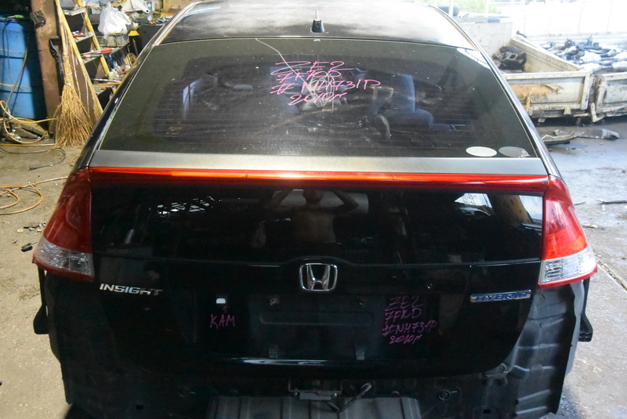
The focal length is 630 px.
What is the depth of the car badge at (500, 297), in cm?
153.0
